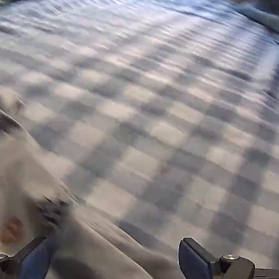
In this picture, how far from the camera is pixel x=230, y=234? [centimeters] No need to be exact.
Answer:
Roughly 22 centimeters.
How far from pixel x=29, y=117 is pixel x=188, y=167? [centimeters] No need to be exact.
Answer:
17 centimeters
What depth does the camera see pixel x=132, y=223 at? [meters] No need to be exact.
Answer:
Roughly 0.22 meters.
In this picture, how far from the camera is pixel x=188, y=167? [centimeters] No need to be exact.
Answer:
Pixel x=188, y=167 sits about 27 centimeters away.
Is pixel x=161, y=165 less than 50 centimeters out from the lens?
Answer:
Yes.
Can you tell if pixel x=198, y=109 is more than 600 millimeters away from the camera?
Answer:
No.
